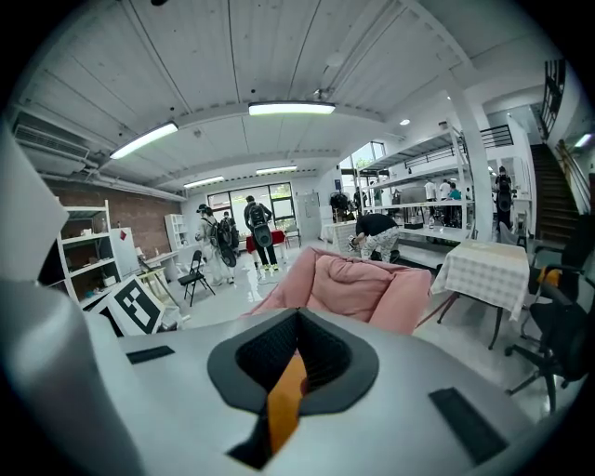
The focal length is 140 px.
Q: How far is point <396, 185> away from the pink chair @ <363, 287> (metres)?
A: Approximately 2.64 m.
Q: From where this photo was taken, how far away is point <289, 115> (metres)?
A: Depth: 1.96 m.
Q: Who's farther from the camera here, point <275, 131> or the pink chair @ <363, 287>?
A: I think point <275, 131>.
